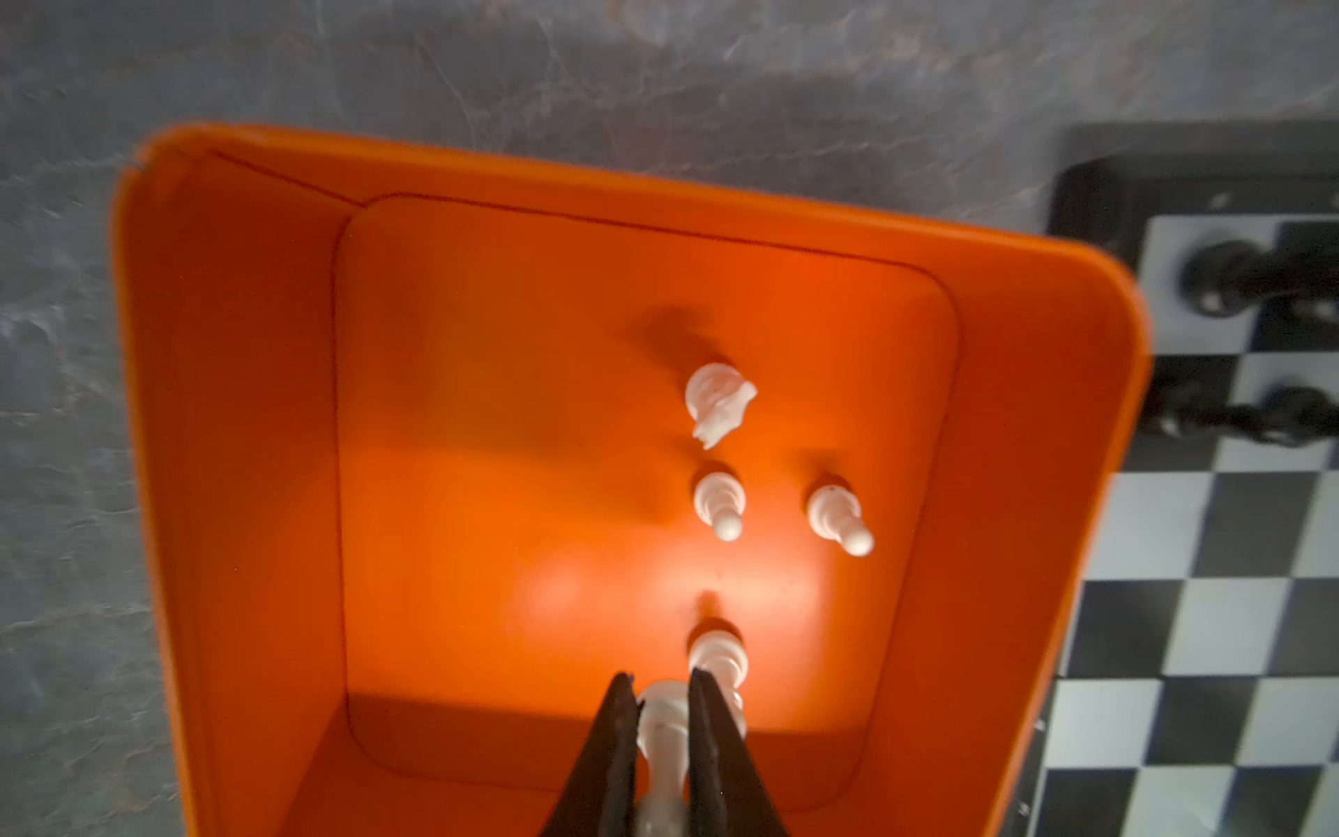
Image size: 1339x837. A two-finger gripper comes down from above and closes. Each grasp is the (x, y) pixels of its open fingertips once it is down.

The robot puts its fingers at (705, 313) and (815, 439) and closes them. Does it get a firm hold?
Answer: No

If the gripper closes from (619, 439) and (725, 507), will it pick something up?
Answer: No

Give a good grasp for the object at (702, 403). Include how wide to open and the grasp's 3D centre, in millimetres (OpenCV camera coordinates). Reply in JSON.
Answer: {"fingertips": [[672, 348], [750, 439]], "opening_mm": 33, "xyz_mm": [14, -8, 134]}

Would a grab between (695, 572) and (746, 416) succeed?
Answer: No

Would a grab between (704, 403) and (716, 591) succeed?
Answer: No

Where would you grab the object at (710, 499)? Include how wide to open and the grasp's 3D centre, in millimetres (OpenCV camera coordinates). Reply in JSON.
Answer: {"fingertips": [[660, 518], [778, 474]], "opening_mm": 38, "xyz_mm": [16, 20, 142]}

